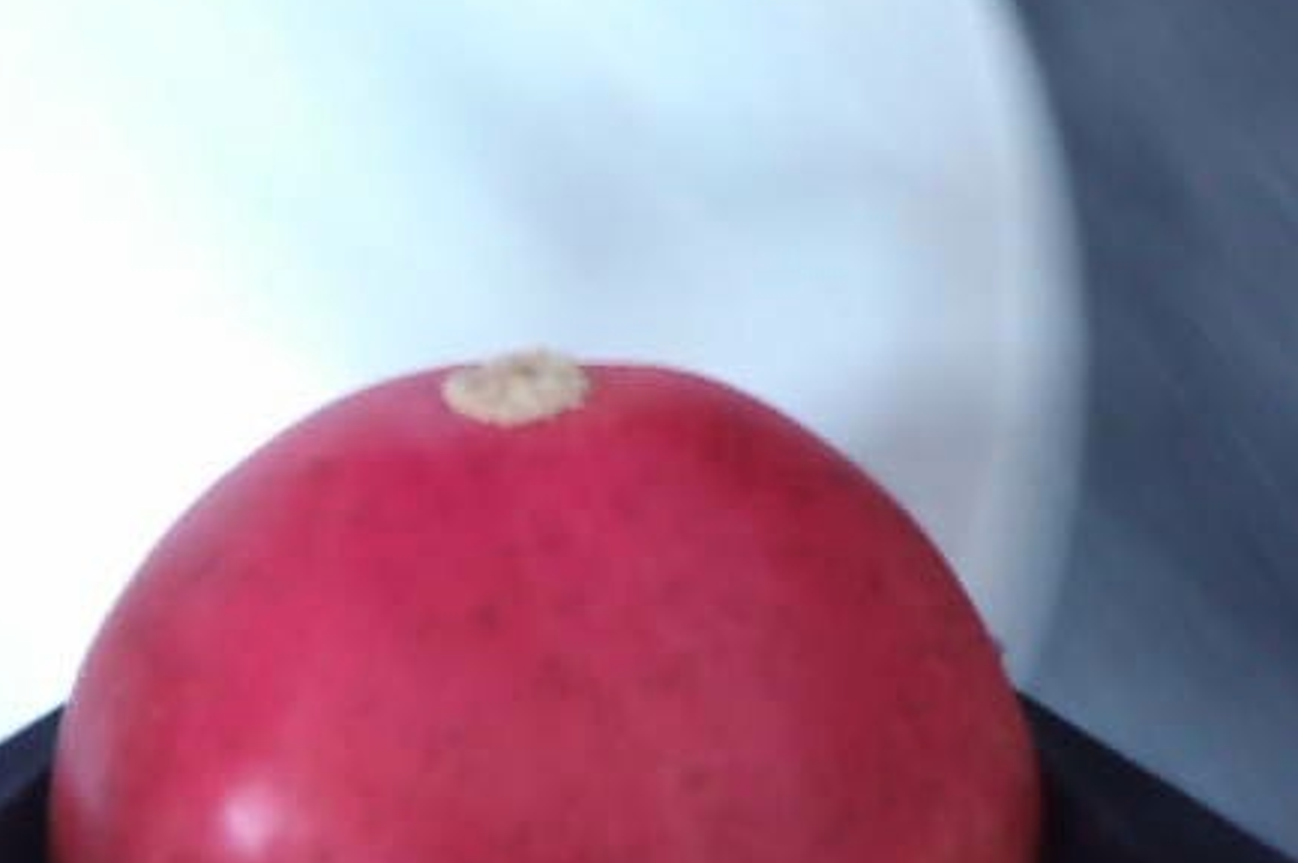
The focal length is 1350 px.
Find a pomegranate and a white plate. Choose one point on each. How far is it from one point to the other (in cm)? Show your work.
Pomegranate: pixel (544, 744), depth ≈ 8.0 cm
White plate: pixel (7, 178), depth ≈ 19.7 cm
Difference across the image ≈ 9.4 cm
Depth difference = 19.7 − 8.0 = 11.7 cm
Total distance = √(difference across the image² + depth difference²) = √(9.4² + 11.7²) = 15.0 cm
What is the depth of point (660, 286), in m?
0.18
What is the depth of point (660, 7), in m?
0.18
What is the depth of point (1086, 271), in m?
0.17
